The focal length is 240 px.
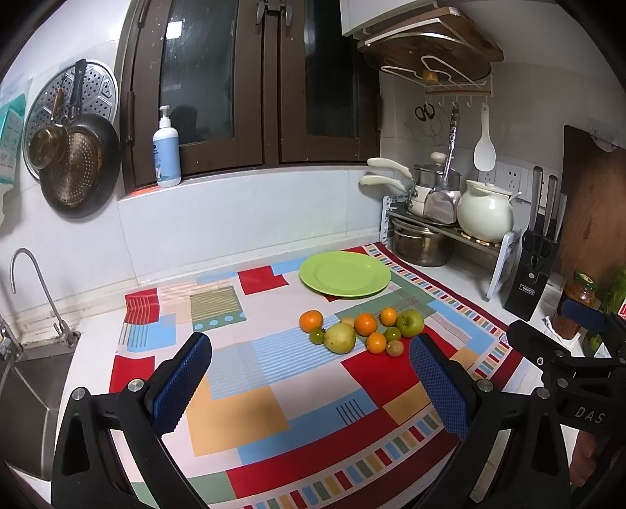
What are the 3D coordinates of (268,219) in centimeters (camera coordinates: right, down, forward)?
(-10.2, -11.2, 57.8)

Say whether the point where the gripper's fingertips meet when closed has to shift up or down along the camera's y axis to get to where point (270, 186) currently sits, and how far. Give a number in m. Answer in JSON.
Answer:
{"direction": "up", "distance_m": 0.221}

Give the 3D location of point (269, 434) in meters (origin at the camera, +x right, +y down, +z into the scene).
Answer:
(-0.049, 0.203, 0.236)

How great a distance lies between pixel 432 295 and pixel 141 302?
67.3 cm

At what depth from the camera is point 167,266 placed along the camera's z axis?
49.7 centimetres

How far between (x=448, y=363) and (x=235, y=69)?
681 mm

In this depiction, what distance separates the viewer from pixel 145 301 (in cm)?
45.4

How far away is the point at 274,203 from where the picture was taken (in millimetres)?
568

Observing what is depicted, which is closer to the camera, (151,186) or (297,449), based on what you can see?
(297,449)

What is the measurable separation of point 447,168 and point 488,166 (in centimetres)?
11.9

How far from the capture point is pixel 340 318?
1.451ft

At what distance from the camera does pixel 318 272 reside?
1.951 feet

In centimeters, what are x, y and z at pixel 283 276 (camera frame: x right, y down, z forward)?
(-6.6, 2.6, 58.9)

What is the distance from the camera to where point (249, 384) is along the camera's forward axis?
30.6 centimetres

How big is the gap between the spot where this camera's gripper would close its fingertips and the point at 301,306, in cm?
35.3

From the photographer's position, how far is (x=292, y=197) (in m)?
0.582

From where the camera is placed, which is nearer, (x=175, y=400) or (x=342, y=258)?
(x=175, y=400)

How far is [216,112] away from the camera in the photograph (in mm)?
471

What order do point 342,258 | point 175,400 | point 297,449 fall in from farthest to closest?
point 342,258 → point 297,449 → point 175,400

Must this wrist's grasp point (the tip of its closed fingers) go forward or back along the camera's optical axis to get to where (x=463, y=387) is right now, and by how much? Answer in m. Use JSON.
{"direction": "back", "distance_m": 0.069}

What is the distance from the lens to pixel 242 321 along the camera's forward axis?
437 millimetres

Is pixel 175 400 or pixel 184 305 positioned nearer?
pixel 175 400

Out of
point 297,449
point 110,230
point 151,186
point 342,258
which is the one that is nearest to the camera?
point 297,449

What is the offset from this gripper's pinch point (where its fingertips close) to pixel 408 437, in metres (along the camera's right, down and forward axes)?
(0.120, 0.175, 0.090)

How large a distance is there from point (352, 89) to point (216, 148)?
455 millimetres

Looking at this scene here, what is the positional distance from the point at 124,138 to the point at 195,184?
0.230 meters

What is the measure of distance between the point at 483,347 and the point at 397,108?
2.292 ft
